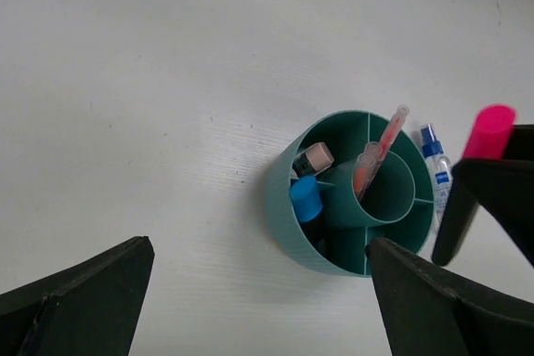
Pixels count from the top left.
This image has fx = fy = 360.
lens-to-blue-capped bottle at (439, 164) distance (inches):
17.3
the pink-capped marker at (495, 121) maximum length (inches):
1.0
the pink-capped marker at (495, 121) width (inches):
0.6
